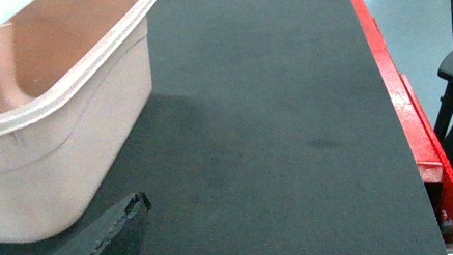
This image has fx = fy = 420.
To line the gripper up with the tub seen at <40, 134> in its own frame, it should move 17.6 cm left and 9.0 cm down.
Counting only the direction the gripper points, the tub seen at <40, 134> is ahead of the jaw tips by 16.6 cm.
